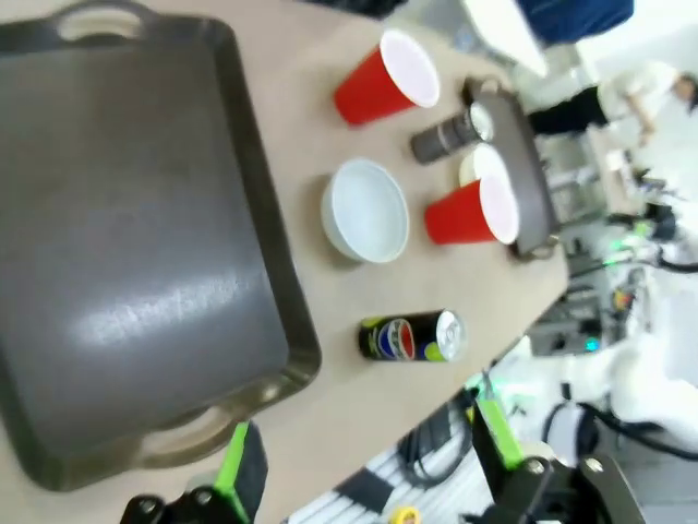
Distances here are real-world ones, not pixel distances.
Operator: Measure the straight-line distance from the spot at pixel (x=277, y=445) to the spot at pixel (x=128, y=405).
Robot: 16.8cm
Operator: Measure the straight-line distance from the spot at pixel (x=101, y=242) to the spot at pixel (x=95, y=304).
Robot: 5.2cm
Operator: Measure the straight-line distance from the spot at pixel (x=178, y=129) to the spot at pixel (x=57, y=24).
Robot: 17.5cm
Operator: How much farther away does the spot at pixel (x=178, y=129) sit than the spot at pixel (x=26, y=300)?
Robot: 11.4cm
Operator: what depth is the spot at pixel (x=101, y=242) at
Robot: 29.2cm
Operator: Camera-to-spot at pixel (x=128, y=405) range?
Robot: 29.0cm
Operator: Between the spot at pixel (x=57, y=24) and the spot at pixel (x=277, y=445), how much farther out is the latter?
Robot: 14.0cm
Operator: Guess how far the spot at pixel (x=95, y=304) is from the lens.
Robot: 28.3cm
